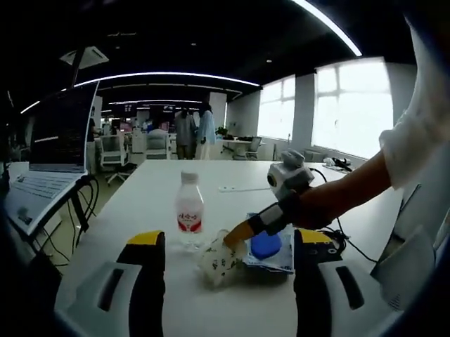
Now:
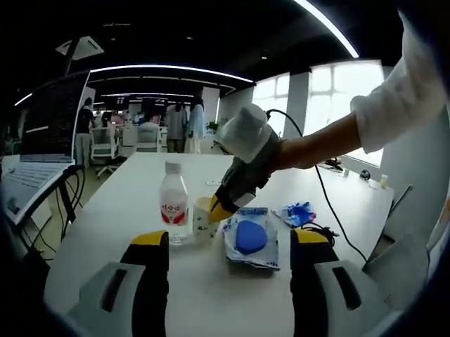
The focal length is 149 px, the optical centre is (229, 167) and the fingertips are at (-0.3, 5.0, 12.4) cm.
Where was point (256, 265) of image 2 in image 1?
[270, 269]
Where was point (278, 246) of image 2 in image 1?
[291, 250]
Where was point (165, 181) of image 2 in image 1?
[181, 191]
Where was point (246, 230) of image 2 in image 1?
[260, 235]
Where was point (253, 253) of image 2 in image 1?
[268, 257]
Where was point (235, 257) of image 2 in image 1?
[251, 262]
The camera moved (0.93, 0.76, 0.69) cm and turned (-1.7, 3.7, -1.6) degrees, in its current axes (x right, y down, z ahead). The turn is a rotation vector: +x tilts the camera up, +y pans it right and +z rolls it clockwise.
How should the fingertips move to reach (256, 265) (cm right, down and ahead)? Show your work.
Match in image 1: (270, 269)
Lens distortion: too large to triangulate
Depth by eye ~ 22.5 cm
Right of the camera ~ 4.8 cm
Down from the camera ~ 17.9 cm
Offset = (right, down, depth) - fingertips = (4.8, 17.9, 22.5) - (-0.3, 5.0, 12.4) = (5.1, 12.9, 10.1) cm
Would closing now pinch that exact spot? no
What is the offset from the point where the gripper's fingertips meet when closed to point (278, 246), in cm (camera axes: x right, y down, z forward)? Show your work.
Match in image 1: (291, 250)
Lens distortion: too large to triangulate
Depth by eye ~ 28.1 cm
Right of the camera ~ 10.6 cm
Down from the camera ~ 17.4 cm
Offset = (right, down, depth) - fingertips = (10.6, 17.4, 28.1) - (-0.3, 5.0, 12.4) = (10.9, 12.4, 15.7) cm
Would closing now pinch that exact spot? no
